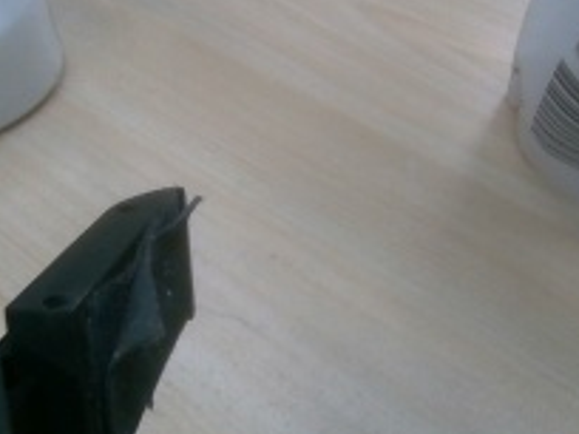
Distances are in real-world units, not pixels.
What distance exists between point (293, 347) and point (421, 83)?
4.69 inches

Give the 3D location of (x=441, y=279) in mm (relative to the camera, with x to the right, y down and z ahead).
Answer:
(44, 18, 177)

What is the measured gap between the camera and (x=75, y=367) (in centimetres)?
6.8

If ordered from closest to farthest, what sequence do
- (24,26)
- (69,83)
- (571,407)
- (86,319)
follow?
(86,319), (571,407), (24,26), (69,83)

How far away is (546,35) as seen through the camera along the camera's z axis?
18.2cm

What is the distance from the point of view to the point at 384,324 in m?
0.17

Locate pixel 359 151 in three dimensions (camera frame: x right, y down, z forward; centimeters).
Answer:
(2.4, -2.2, 20.9)

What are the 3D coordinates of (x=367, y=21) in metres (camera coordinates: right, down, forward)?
(0.034, -0.084, 0.257)

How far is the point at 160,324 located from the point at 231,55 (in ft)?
0.58

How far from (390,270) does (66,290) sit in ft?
0.40

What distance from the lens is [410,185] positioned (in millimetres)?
199

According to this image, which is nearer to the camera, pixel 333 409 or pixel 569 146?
pixel 333 409

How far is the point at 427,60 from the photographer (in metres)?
0.24

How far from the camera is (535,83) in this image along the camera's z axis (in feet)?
0.61

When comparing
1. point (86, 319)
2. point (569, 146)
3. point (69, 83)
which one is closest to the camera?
point (86, 319)

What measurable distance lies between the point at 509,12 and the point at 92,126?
0.18m

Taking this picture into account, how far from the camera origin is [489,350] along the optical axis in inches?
6.41

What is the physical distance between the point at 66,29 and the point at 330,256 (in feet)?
0.50

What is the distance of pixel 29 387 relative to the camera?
6.9 cm

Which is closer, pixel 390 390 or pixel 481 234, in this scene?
pixel 390 390

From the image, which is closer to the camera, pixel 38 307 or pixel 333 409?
pixel 38 307

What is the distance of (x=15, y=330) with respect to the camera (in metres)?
0.07

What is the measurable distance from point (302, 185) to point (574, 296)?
89mm
